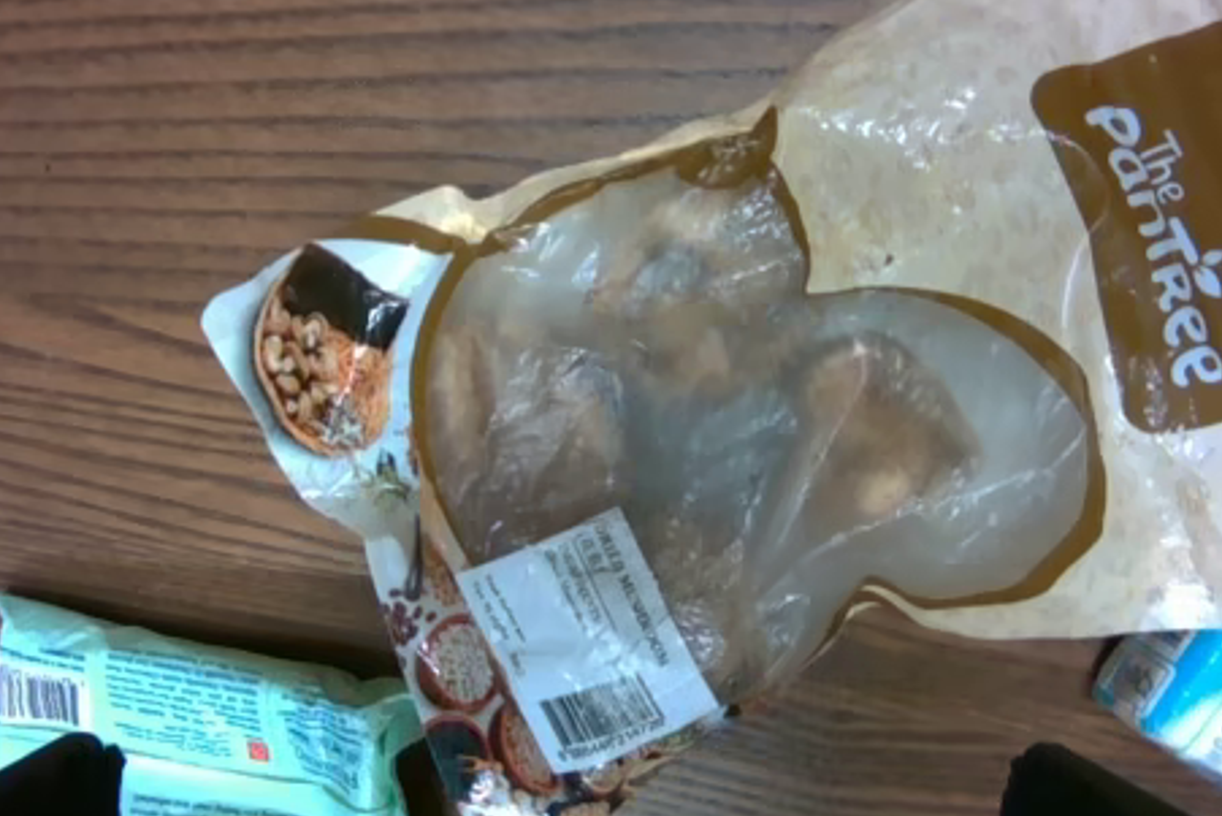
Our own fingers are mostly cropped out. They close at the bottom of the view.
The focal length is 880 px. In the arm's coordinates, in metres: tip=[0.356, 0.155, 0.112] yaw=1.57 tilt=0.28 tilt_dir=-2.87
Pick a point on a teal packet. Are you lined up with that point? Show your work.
Teal packet: pixel (258, 738)
Going straight down, the gripper lands at: (618, 577)
Offset right in the picture ≈ -0.085 m
Offset up in the picture ≈ -0.047 m
Picture right, in the arm's axes = (cos(yaw), sin(yaw)) = (cos(1.57), sin(1.57)) = (0.001, 1.000)
Picture up, in the arm's axes = (-sin(yaw), cos(yaw)) = (-1.000, 0.001)
Move = offset right * picture right + offset up * picture up = -0.085 * (0.001, 1.000) + (-0.047) * (-1.000, 0.001) = (0.047, -0.085) m
New position = tip + move = (0.356, 0.155) + (0.047, -0.085) = (0.403, 0.070) m
Distance to move = sqrt(0.047^2 + (-0.085)^2) = 0.097 m
Lined up (within 0.02 m)? 0.097 >= 0.02, so no
